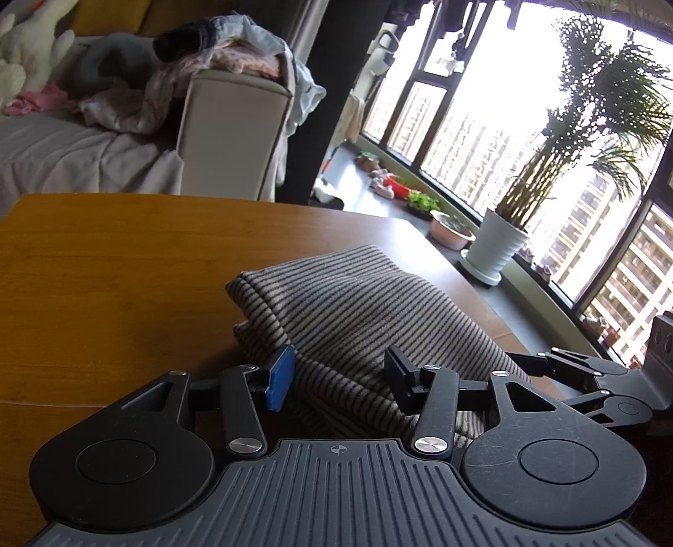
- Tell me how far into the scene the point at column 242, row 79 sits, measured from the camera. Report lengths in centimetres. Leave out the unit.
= 57.2
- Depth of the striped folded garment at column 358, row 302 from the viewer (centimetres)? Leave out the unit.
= 16.6
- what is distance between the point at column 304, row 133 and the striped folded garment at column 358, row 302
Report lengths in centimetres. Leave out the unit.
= 117.9
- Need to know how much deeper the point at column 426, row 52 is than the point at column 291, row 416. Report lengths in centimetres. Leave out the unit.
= 245.4
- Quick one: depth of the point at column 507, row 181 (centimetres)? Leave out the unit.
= 204.4
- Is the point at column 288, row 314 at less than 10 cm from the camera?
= no
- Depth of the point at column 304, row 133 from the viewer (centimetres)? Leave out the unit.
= 117.5
